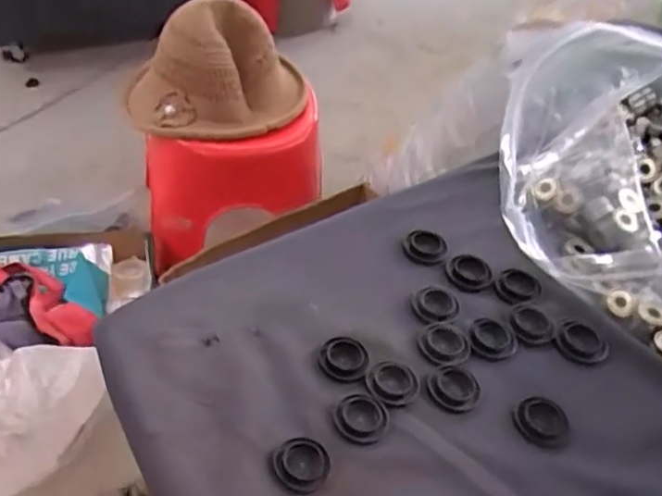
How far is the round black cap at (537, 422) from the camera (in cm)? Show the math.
Endpoints: (513, 422), (569, 422)
Actual span ~ 3.5 cm
Span in the image = 569 - 513 = 56 px
Focal length ~ 670 px
Depth = focal length * actual span / span in the image = 670 * 3.5 / 56 = 41.9 cm
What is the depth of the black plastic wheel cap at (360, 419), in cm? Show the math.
Endpoints: (332, 419), (388, 419)
Actual span ~ 3.5 cm
Span in the image = 388 - 332 = 56 px
Depth = focal length * actual span / span in the image = 670 * 3.5 / 56 = 41.9 cm
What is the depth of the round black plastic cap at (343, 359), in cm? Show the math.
Endpoints: (318, 359), (369, 359)
Actual span ~ 3.4 cm
Span in the image = 369 - 318 = 51 px
Depth = focal length * actual span / span in the image = 670 * 3.4 / 51 = 44.7 cm
